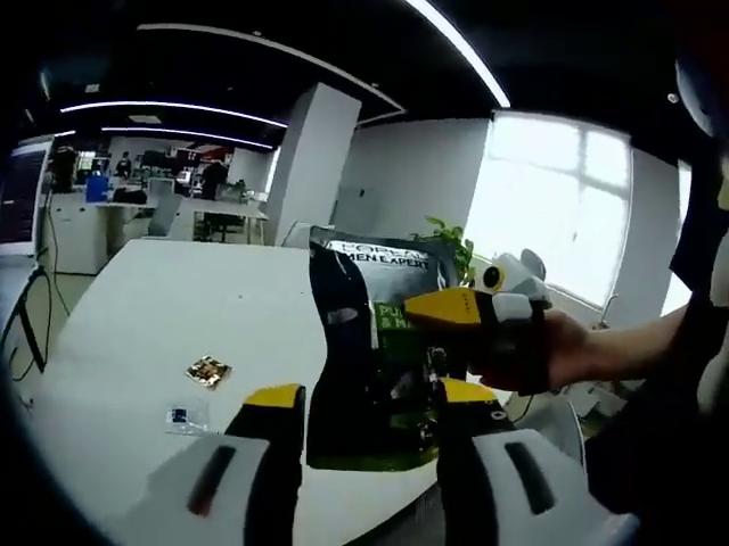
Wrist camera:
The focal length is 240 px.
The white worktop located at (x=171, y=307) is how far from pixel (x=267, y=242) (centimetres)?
roughly 278.7 centimetres
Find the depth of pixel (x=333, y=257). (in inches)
roughly 5.2 inches
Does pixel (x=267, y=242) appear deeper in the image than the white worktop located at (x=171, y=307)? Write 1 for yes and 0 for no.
1
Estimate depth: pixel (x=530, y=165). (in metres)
roughly 1.953 metres
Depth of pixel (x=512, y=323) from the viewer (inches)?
roughly 5.9 inches
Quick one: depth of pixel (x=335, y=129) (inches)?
roughly 108.2 inches
